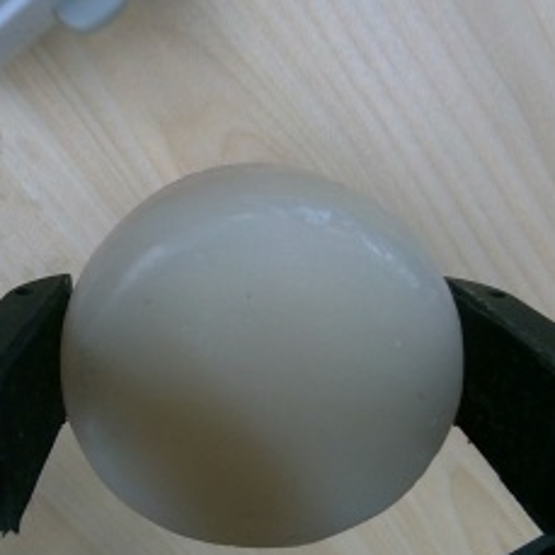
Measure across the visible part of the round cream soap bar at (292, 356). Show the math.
True size ≈ 5.7 cm
Opposite edges: (64, 356), (461, 356)
Size in the image = 461 - 64 = 397 px
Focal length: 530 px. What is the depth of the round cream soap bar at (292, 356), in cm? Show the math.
Distance = focal length · true size / size in the image = 530 · 5.7 / 397 = 7.6 cm
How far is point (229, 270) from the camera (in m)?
0.069
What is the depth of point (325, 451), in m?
0.075
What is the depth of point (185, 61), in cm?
17.1
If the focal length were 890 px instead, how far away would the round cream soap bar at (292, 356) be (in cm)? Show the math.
Distance = focal length · true size / size in the image = 890 · 5.7 / 397 = 12.8 cm
